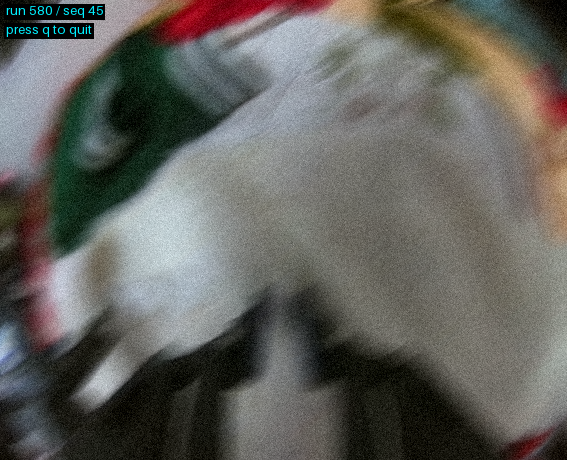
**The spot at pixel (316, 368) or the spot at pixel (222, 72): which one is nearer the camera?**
The spot at pixel (316, 368).

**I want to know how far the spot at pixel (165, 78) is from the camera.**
4.9 inches.

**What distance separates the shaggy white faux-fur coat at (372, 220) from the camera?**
4.5 inches.

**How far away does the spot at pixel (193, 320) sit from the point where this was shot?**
5.0 inches.

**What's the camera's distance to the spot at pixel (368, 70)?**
4.9 inches.

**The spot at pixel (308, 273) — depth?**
4.5 inches.

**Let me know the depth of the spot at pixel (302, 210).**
4.9 inches.

